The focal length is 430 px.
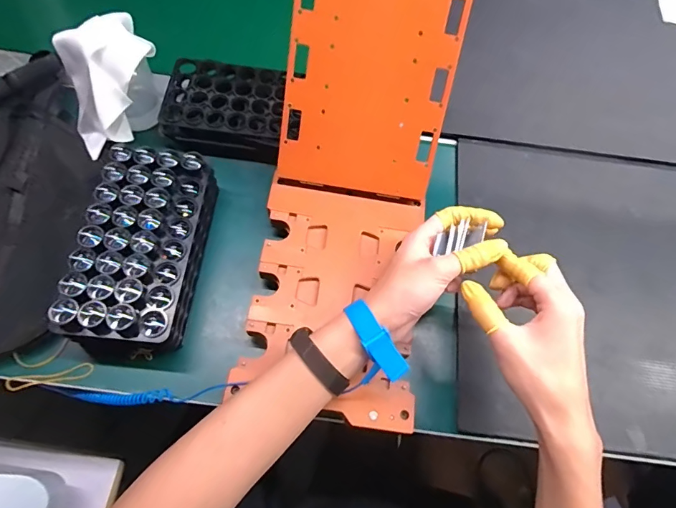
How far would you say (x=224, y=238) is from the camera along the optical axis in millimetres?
479

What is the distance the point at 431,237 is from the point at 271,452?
0.22 m

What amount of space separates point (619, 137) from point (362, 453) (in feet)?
2.07

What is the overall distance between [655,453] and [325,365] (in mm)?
337

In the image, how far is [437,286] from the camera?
353mm

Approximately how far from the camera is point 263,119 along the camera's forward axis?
19.43 inches

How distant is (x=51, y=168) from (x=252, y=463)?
0.38 m

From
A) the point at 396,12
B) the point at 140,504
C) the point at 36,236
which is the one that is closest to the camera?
the point at 140,504

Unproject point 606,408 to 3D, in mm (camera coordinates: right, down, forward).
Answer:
(274, 158, 441)

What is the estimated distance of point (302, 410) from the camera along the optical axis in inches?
13.55

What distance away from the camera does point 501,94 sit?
592mm

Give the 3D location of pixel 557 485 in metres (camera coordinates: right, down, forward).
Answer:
(0.160, 0.169, 0.316)

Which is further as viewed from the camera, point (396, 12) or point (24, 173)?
point (24, 173)

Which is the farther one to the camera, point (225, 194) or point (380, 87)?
point (225, 194)

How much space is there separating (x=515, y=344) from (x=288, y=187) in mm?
275

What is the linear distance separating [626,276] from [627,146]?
0.18 m

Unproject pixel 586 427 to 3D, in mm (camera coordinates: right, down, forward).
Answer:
(180, 126, 314)

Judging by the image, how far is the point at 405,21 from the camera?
15.62 inches

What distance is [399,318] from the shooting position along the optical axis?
350 mm

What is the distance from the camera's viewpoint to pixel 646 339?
18.87 inches

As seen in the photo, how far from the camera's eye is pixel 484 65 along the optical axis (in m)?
0.60

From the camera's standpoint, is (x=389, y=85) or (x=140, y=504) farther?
(x=389, y=85)

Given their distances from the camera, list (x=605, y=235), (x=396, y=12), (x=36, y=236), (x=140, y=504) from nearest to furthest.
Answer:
(x=140, y=504), (x=396, y=12), (x=36, y=236), (x=605, y=235)
